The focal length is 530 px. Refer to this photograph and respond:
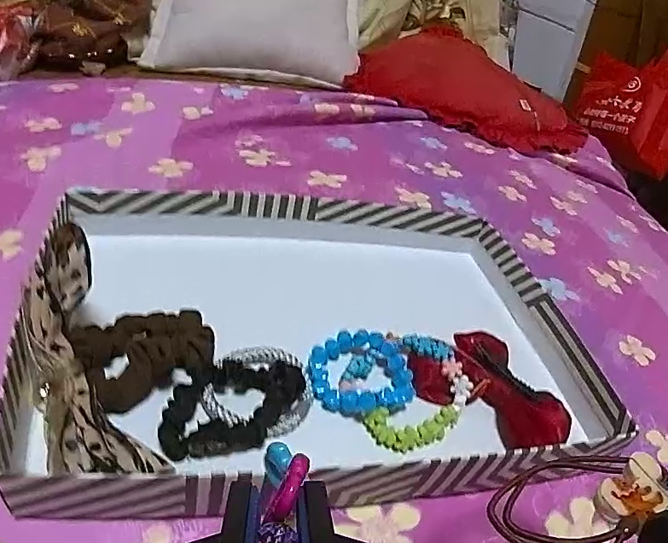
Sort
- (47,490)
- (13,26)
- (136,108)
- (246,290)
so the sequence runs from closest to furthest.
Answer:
(47,490)
(246,290)
(136,108)
(13,26)

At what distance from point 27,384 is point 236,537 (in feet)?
0.584

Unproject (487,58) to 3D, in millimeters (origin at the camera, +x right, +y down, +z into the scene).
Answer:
(301, -421, 936)

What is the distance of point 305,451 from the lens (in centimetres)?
24.1

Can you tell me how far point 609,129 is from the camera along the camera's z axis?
3.809 feet

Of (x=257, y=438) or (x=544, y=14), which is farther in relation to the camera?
(x=544, y=14)

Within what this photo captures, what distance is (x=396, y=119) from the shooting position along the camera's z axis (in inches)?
28.92

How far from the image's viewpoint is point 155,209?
0.351 metres

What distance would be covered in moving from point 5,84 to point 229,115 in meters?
0.382

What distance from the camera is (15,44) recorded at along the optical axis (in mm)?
753

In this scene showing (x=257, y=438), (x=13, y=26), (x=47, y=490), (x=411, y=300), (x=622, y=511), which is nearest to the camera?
(x=622, y=511)

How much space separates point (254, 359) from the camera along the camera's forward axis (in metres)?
0.277

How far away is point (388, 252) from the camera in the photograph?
409 millimetres

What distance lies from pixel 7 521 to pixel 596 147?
3.158ft

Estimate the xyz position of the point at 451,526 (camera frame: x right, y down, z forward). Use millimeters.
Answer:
(59, 118, 224)

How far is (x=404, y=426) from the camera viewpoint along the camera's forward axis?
0.836ft

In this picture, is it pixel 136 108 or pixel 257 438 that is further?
pixel 136 108

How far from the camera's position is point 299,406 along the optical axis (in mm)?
257

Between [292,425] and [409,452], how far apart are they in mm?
62

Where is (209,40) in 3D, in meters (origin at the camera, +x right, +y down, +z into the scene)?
(-0.213, -0.429, 0.876)

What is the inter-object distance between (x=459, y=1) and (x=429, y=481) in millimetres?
1087

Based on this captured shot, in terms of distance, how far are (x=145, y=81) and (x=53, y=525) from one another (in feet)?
2.087

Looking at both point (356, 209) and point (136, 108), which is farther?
point (136, 108)
